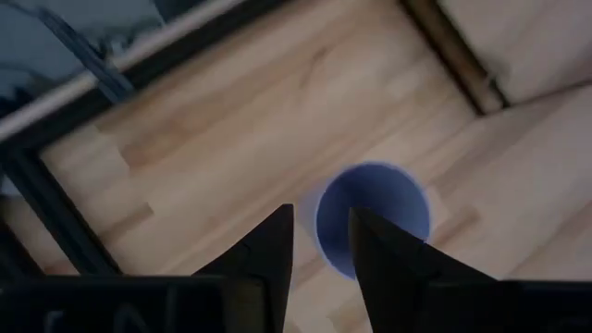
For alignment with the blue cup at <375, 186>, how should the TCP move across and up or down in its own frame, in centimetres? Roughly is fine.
right by 4 / down by 3

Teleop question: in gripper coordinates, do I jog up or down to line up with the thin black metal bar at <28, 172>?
down

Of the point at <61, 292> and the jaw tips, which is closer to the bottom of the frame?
the point at <61, 292>

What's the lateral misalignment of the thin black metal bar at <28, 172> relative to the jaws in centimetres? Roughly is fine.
left by 25

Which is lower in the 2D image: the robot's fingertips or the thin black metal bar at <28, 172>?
the robot's fingertips

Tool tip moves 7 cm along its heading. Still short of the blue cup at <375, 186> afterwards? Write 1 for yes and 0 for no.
1

